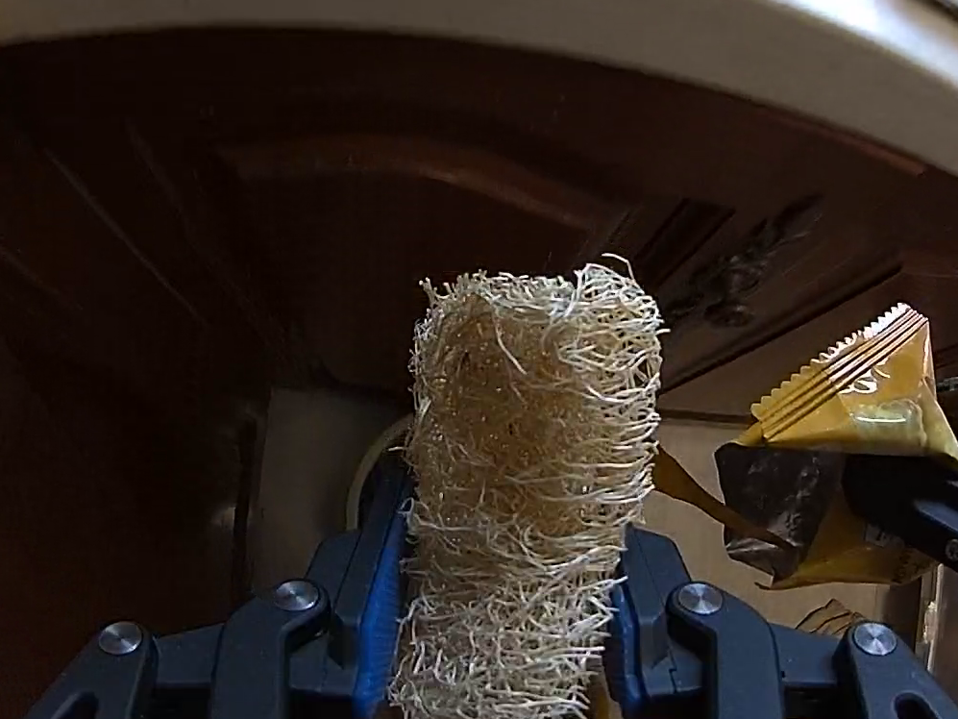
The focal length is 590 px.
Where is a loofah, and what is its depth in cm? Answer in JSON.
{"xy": [529, 448], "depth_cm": 8.9}
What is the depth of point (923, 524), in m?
0.094
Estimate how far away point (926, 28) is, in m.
0.132
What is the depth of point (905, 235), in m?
0.241
